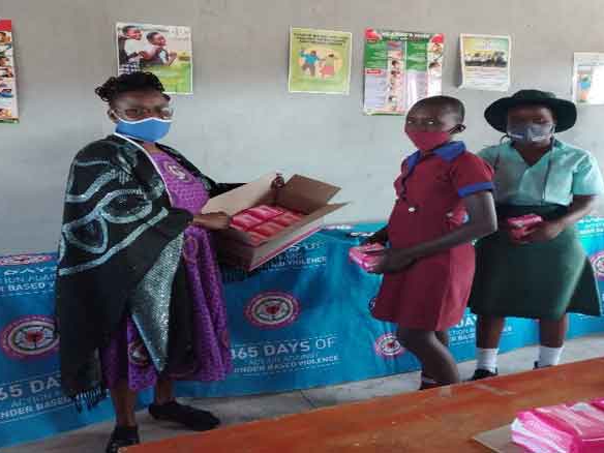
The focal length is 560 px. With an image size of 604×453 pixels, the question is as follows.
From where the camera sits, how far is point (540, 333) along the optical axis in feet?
7.88

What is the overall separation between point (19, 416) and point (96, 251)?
2.79 ft

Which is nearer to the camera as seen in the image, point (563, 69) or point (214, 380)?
point (214, 380)

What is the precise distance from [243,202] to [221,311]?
1.40ft

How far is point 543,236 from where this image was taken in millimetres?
2155

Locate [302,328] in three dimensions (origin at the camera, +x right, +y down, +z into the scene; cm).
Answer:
(0, 48, 262)

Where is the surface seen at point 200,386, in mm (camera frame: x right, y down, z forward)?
(-460, 722, 2540)

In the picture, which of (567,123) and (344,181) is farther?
(344,181)

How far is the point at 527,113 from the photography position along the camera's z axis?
217 cm

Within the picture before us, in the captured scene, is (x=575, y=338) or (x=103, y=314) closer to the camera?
(x=103, y=314)

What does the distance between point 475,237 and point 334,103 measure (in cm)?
138

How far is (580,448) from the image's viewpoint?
31.5 inches

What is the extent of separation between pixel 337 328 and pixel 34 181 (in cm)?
152

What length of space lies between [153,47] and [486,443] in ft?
7.27

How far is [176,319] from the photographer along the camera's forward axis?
1956mm

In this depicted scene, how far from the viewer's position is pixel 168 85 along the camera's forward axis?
2601mm

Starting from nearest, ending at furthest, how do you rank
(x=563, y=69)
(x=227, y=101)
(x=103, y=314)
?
(x=103, y=314) → (x=227, y=101) → (x=563, y=69)

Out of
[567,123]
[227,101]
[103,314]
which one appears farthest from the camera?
[227,101]

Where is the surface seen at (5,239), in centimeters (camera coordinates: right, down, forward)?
(-131, 6, 248)

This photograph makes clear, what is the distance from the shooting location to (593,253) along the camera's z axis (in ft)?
10.6

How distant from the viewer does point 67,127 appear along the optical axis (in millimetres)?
2475

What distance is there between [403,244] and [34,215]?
165cm

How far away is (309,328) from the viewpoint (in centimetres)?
263
